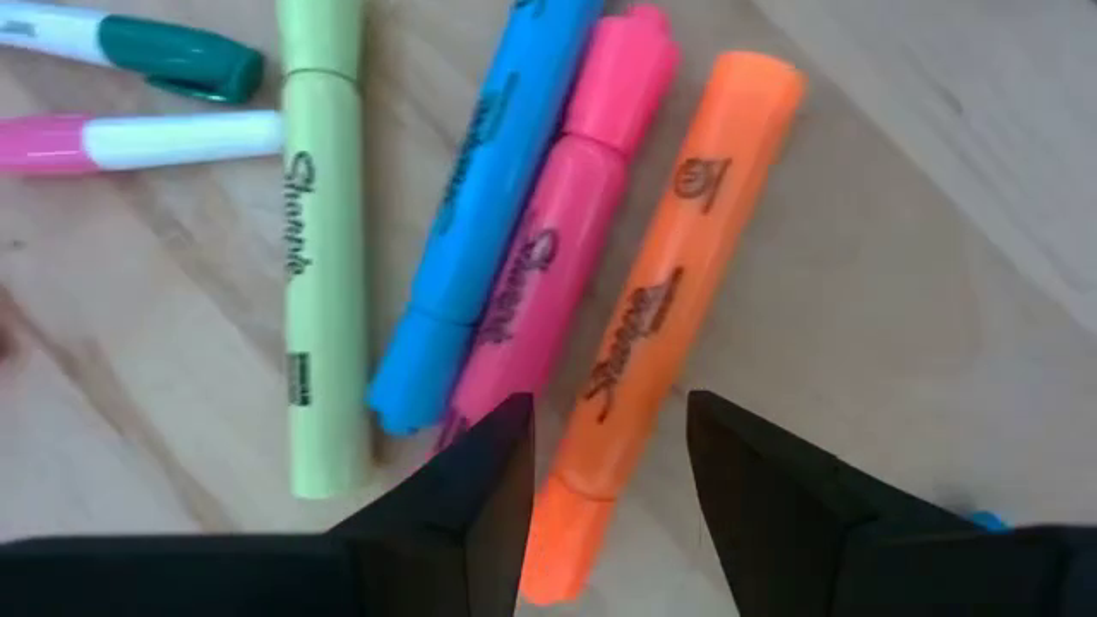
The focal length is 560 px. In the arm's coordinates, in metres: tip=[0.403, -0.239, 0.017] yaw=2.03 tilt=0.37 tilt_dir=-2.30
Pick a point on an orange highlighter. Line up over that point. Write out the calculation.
Orange highlighter: pixel (756, 86)
Spot straight below the gripper: (605, 407)
Offset right in the picture ≈ 0.030 m
Offset up in the picture ≈ 0.062 m
Picture right, in the arm's axes = (cos(yaw), sin(yaw)) = (cos(2.03), sin(2.03)) = (-0.443, 0.896)
Picture up, in the arm's axes = (-sin(yaw), cos(yaw)) = (-0.896, -0.443)
Move = offset right * picture right + offset up * picture up = 0.030 * (-0.443, 0.896) + 0.062 * (-0.896, -0.443) = (-0.069, -0.001) m
Target = tip + move = (0.403, -0.239) + (-0.069, -0.001) = (0.334, -0.240) m
Length of the move = sqrt((-0.069)^2 + (-0.001)^2) = 0.069 m
Lined up before the move (within 0.02 m)? 0.069 >= 0.02, so no
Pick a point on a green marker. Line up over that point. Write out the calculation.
Green marker: pixel (326, 460)
Spot straight below the gripper: (605, 407)
Offset right in the picture ≈ -0.064 m
Offset up in the picture ≈ -0.014 m
Picture right, in the arm's axes = (cos(yaw), sin(yaw)) = (cos(2.03), sin(2.03)) = (-0.443, 0.896)
Picture up, in the arm's axes = (-sin(yaw), cos(yaw)) = (-0.896, -0.443)
Move = offset right * picture right + offset up * picture up = -0.064 * (-0.443, 0.896) + (-0.014) * (-0.896, -0.443) = (0.041, -0.051) m
Target = tip + move = (0.403, -0.239) + (0.041, -0.051) = (0.444, -0.290) m
Length of the move = sqrt(0.041^2 + (-0.051)^2) = 0.065 m
Lined up before the move (within 0.02 m)? 0.065 >= 0.02, so no
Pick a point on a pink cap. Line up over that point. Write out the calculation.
Pink cap: pixel (629, 65)
Spot straight below the gripper: (605, 407)
Offset right in the picture ≈ 0.005 m
Offset up in the picture ≈ 0.069 m
Picture right, in the arm's axes = (cos(yaw), sin(yaw)) = (cos(2.03), sin(2.03)) = (-0.443, 0.896)
Picture up, in the arm's axes = (-sin(yaw), cos(yaw)) = (-0.896, -0.443)
Move = offset right * picture right + offset up * picture up = 0.005 * (-0.443, 0.896) + 0.069 * (-0.896, -0.443) = (-0.064, -0.026) m
Target = tip + move = (0.403, -0.239) + (-0.064, -0.026) = (0.339, -0.265) m
Length of the move = sqrt((-0.064)^2 + (-0.026)^2) = 0.069 m
Lined up before the move (within 0.02 m)? 0.069 >= 0.02, so no
